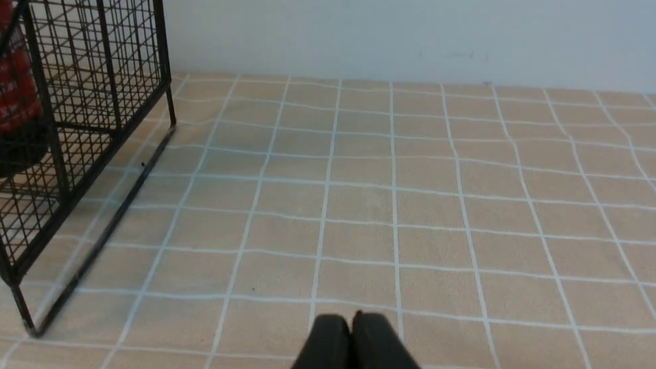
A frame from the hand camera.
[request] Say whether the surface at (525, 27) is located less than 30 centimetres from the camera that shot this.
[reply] No.
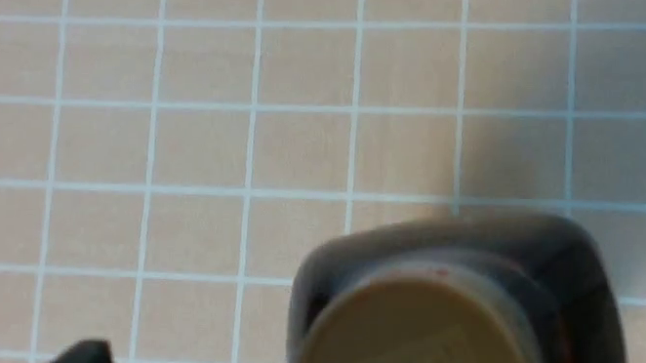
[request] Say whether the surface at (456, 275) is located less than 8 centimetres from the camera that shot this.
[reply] No.
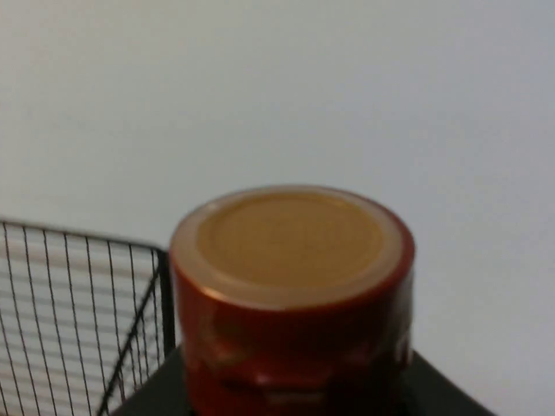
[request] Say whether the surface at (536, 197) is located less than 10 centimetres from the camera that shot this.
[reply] No.
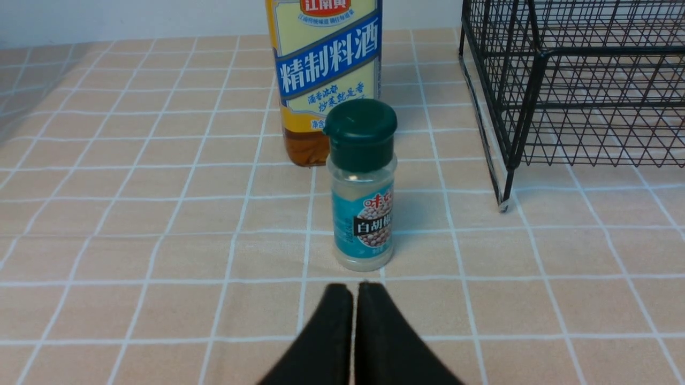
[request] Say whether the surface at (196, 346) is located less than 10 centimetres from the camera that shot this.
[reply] No.
